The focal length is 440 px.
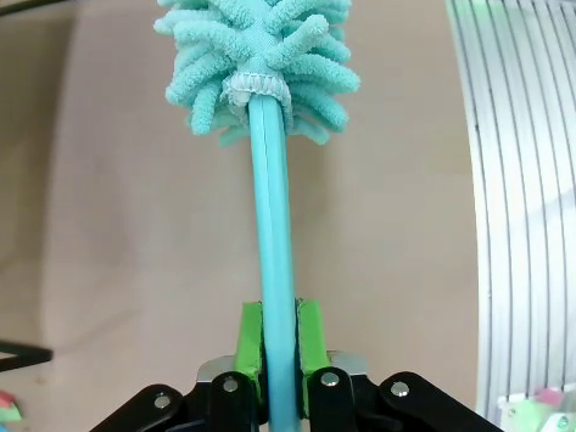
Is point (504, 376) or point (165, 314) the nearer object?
point (165, 314)

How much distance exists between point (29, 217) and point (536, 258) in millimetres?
598

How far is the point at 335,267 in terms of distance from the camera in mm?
378

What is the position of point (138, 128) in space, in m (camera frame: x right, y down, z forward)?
(-0.143, -0.084, 0.401)

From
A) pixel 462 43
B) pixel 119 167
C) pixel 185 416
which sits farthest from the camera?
pixel 462 43

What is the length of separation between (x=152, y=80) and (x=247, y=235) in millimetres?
181

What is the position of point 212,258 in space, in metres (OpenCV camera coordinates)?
(-0.065, 0.037, 0.380)

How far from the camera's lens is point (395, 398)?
0.315 ft

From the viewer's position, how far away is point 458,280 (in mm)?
375

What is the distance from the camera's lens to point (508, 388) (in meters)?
0.484

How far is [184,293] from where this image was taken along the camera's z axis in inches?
14.75

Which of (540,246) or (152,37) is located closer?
(152,37)

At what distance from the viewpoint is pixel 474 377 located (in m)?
0.361

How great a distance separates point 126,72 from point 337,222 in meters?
0.257

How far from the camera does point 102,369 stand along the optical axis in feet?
1.190

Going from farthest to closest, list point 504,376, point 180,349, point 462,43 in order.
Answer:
point 462,43 > point 504,376 > point 180,349

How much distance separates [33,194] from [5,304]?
0.117 meters

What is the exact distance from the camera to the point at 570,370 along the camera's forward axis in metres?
0.484

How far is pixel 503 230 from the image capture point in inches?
20.66

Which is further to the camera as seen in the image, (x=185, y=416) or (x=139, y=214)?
(x=139, y=214)

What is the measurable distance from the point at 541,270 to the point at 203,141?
1.472 ft

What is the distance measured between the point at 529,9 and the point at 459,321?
527mm

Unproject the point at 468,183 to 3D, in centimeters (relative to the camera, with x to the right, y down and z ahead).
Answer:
(16.9, -2.9, 39.0)
